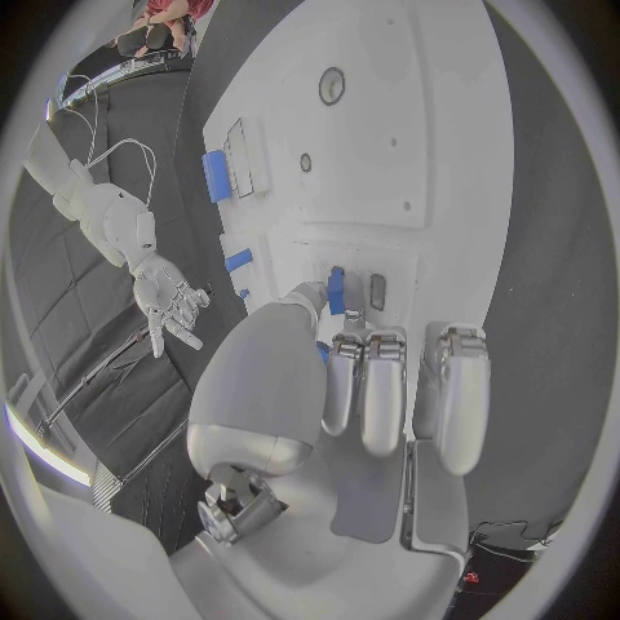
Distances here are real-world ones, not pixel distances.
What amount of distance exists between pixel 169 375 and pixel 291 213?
1.221 metres

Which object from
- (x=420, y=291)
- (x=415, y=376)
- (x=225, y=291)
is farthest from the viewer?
(x=225, y=291)

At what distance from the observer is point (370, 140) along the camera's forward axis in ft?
0.277

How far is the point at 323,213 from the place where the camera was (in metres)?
0.132

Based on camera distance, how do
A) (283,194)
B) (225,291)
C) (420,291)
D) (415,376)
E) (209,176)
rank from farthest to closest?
(225,291) → (209,176) → (283,194) → (415,376) → (420,291)

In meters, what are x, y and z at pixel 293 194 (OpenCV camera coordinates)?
(-0.018, -0.084, 0.143)

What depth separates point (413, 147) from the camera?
71 millimetres

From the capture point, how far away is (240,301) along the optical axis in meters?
0.400

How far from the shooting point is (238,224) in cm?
25.2

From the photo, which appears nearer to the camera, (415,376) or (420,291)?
(420,291)

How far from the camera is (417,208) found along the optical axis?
0.085 metres

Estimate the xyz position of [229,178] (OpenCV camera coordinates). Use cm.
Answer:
(-12.3, -15.5, 20.9)

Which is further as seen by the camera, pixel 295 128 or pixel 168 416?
pixel 168 416

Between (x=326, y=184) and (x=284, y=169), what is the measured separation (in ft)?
0.184

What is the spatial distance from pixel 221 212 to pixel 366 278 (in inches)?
11.50

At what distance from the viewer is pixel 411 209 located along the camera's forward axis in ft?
0.289

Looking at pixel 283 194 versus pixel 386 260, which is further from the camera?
pixel 283 194

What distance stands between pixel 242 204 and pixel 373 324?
0.219 metres

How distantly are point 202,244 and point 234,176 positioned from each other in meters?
0.417

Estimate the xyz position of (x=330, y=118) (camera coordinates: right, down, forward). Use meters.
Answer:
(0.011, -0.108, 0.093)

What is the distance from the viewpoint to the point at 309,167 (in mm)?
121

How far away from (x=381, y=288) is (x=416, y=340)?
47 millimetres

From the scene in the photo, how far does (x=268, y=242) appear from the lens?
213 mm
